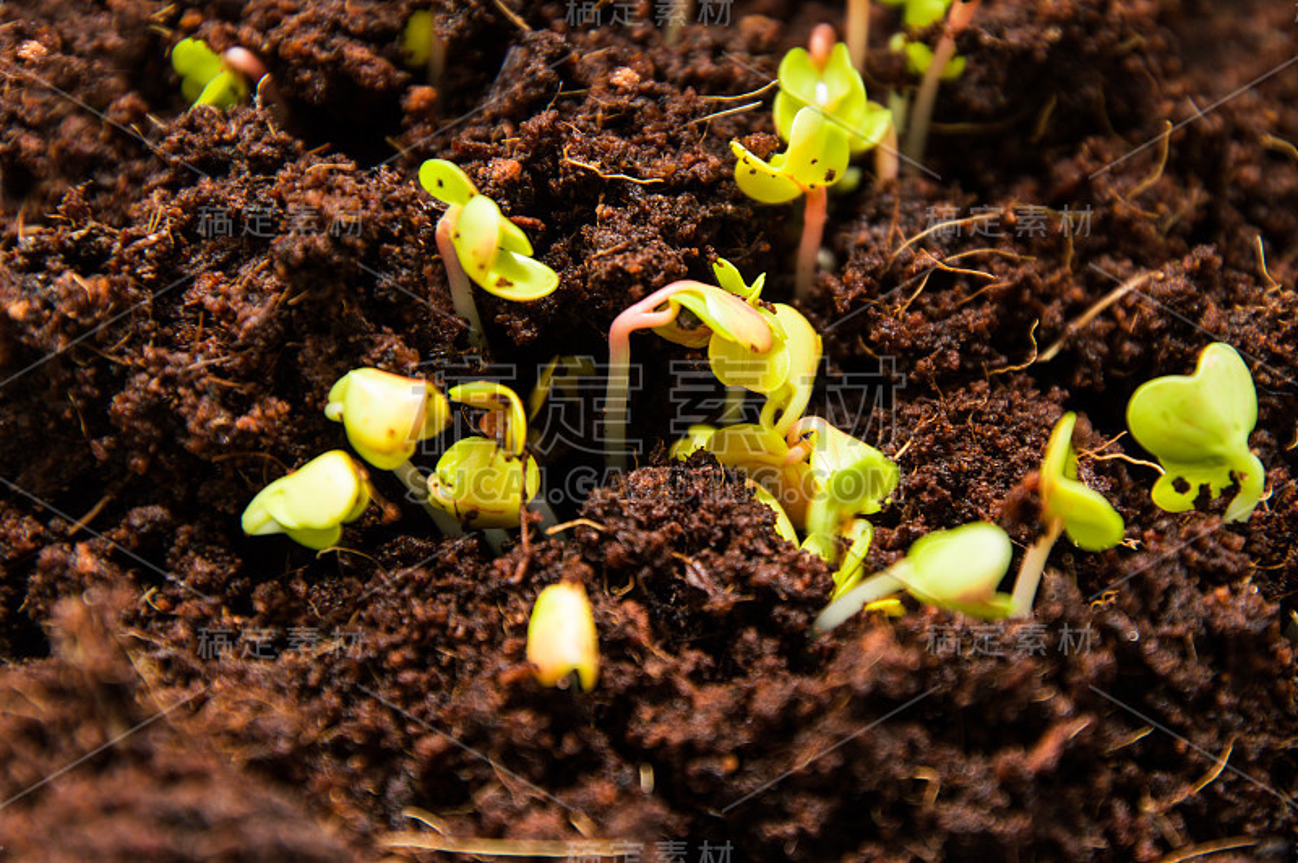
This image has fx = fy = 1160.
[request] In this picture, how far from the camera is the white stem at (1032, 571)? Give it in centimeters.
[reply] It's 11.9 cm away.
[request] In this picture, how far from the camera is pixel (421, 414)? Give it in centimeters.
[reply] It's 11.4 cm away.
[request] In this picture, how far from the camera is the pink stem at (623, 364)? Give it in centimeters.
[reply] It's 12.4 cm away.
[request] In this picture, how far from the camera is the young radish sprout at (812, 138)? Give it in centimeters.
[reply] It's 12.5 cm away.
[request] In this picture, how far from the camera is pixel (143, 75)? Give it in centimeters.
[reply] It's 14.6 cm away.
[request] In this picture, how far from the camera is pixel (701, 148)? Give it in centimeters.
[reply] It's 13.5 cm away.
